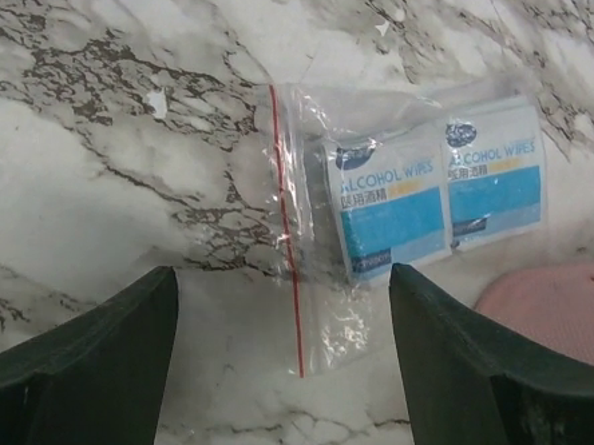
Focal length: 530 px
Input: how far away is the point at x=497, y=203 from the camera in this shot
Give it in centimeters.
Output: 19.7 cm or so.
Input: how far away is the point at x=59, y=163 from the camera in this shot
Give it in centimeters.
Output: 14.3 cm or so.
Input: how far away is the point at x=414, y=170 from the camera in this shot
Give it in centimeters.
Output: 17.8 cm or so.
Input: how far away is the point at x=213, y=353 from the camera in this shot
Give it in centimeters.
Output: 16.1 cm or so.
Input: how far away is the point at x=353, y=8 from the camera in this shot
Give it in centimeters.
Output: 18.1 cm or so.
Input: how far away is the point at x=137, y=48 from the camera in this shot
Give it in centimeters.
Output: 15.1 cm or so.
